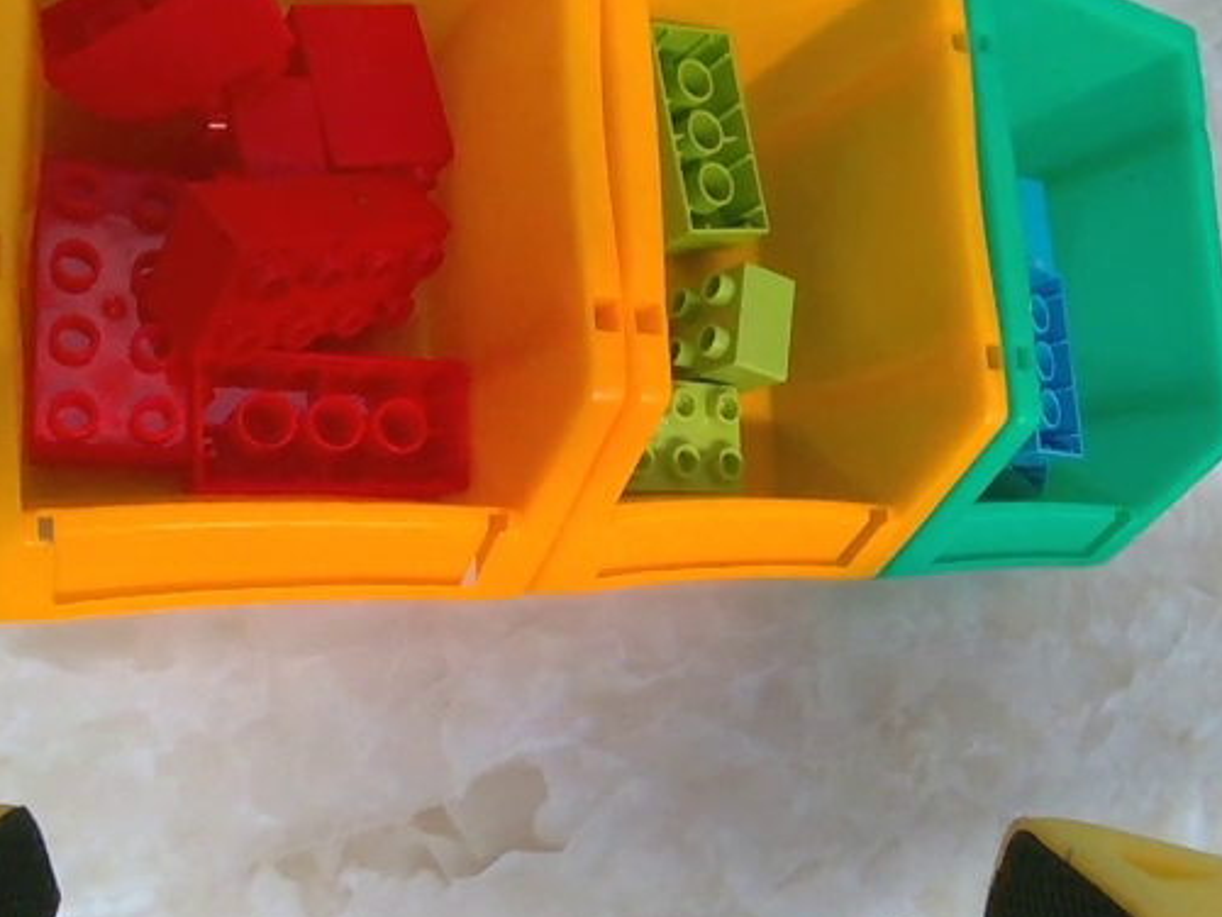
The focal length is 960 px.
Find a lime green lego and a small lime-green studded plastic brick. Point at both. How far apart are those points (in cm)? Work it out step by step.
Lime green lego: pixel (711, 179), depth ≈ 29.2 cm
Small lime-green studded plastic brick: pixel (732, 320), depth ≈ 27.3 cm
Difference in the image plane ≈ 4.7 cm
Depth difference = 29.2 − 27.3 = 1.9 cm
Distance = √(difference in the image plane² + depth difference²) = √(4.7² + 1.9²) = 5.1 cm
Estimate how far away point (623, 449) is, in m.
0.205
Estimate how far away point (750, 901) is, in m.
0.296
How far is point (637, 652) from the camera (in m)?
0.285
